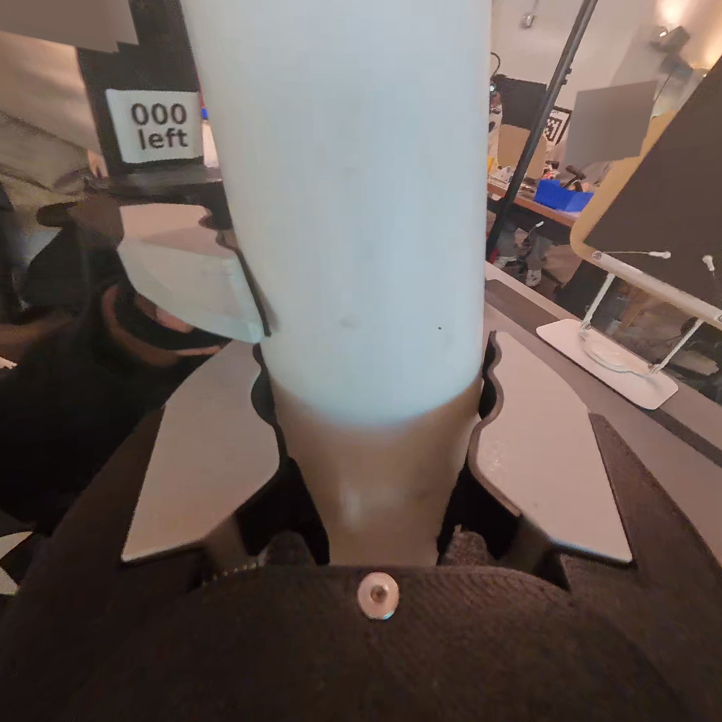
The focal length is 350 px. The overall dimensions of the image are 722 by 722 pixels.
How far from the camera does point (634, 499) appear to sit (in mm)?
66

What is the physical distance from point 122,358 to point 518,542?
23.7 centimetres

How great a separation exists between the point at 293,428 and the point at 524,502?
0.062 metres

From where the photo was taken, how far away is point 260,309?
0.087 m

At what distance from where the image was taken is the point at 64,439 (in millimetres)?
253

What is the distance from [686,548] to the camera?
0.190 feet

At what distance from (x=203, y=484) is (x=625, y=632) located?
0.240 ft

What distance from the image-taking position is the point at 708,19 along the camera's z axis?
3648 millimetres

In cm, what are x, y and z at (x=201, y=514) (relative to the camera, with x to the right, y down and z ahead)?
(-2.9, 2.8, 6.6)

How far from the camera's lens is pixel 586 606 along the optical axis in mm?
51

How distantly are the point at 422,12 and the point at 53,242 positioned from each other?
1.152 metres

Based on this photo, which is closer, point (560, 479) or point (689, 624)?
point (689, 624)

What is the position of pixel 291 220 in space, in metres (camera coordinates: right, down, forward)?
(-0.014, -0.028, 0.071)

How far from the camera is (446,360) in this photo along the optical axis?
0.088 m

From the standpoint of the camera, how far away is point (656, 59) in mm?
3728

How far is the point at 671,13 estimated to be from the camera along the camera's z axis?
3.475 metres

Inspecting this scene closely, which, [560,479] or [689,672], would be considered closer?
[689,672]

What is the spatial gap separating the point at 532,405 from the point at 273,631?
0.073m

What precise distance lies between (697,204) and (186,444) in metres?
0.704

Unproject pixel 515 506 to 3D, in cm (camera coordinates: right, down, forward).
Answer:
(2.9, 2.7, 6.5)

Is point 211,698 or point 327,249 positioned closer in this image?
point 211,698
